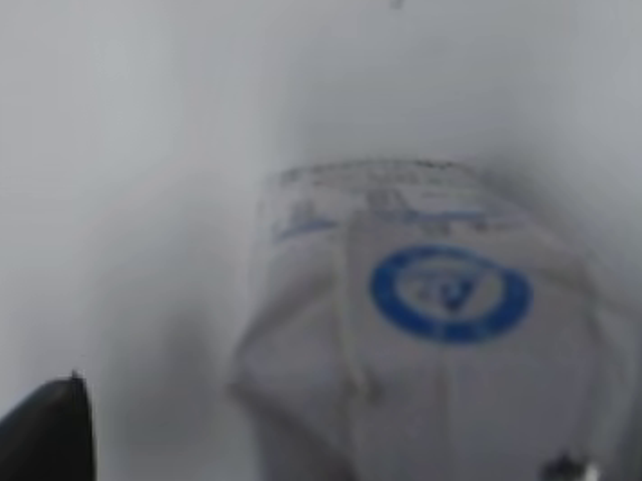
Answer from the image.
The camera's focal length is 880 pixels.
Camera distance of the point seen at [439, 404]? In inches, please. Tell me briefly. Depth: 3.1 in.
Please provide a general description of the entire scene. The image is a blurry close-up of a white package with creased surfaces, blue and dark printing, and a round blue emblem, set against a plain pale background. Dark parts that appear to belong to the gripper are visible along the lower edge, most clearly in the left corner.
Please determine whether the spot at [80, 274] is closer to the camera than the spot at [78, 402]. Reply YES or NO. NO.
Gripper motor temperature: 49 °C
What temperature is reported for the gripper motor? The gripper motor temperature is reported as 49 °C.
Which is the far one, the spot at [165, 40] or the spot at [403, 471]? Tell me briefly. Farther: the spot at [165, 40]
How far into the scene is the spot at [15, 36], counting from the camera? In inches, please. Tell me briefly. 5.5 in or so.
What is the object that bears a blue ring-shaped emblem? A white printed package
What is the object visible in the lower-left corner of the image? A dark gripper fingertip
